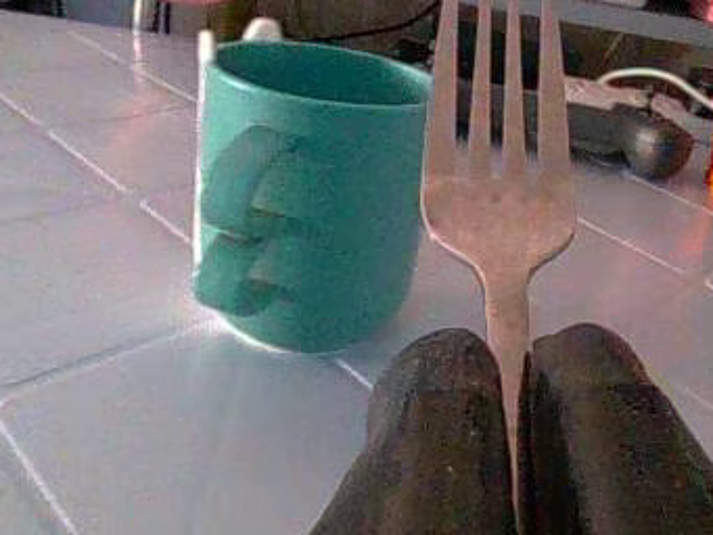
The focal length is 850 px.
[request] what is distance of pixel (502, 308) to the camera
Measure in cm.
[reply] It's about 11.2 centimetres away.
[request] what is distance of pixel (272, 393) to the camera
Measure in cm.
[reply] It's about 27.4 centimetres away.
[request] what is distance of pixel (642, 3) to the camera
Measure in cm.
[reply] It's about 69.4 centimetres away.
[request] what is distance of pixel (678, 322) to the camera
Measure in cm.
[reply] It's about 36.6 centimetres away.
[request] what is distance of pixel (95, 398) to the camera
Measure in cm.
[reply] It's about 26.1 centimetres away.
